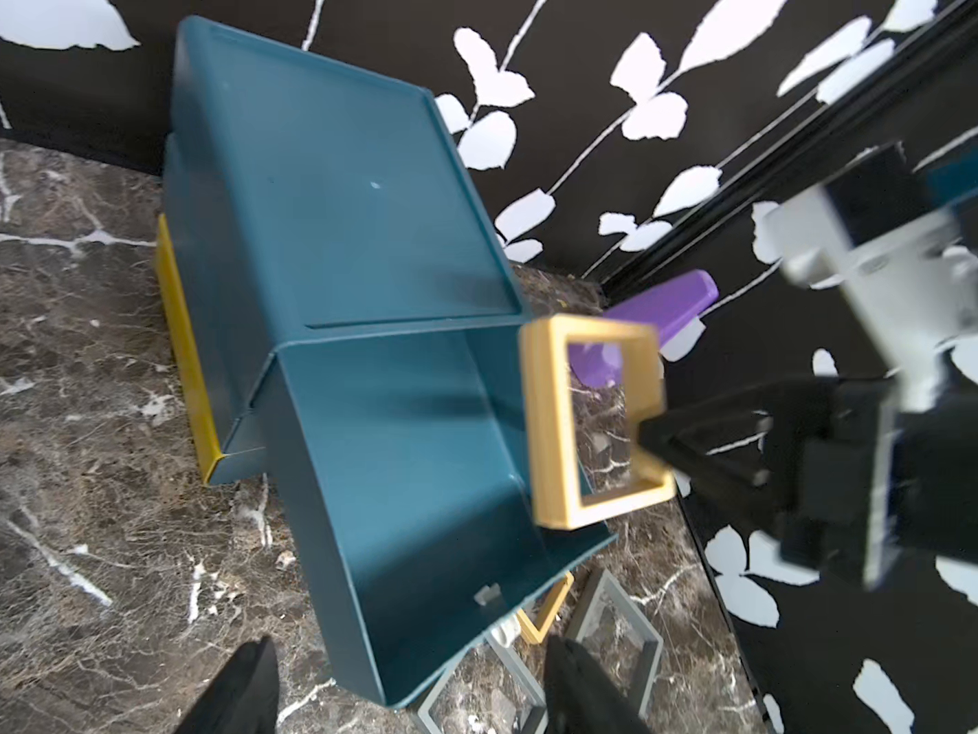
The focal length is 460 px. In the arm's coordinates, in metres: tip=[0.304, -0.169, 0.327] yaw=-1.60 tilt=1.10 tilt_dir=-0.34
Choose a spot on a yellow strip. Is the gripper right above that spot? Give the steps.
Yellow strip: pixel (196, 409)
Spot straight below the gripper: (192, 688)
Offset right in the picture ≈ -0.045 m
Offset up in the picture ≈ 0.174 m
Picture right, in the arm's axes = (cos(yaw), sin(yaw)) = (cos(-1.60), sin(-1.60)) = (-0.029, -1.000)
Picture up, in the arm's axes = (-sin(yaw), cos(yaw)) = (1.000, -0.029)
Move = offset right × picture right + offset up × picture up = -0.045 × (-0.029, -1.000) + 0.174 × (1.000, -0.029) = (0.175, 0.040) m
Target = tip + move = (0.304, -0.169) + (0.175, 0.040) = (0.479, -0.129) m
Distance to move = √(0.175² + 0.040²) = 0.180 m
Lined up (within 0.02 m)? 0.180 ≥ 0.02, so no
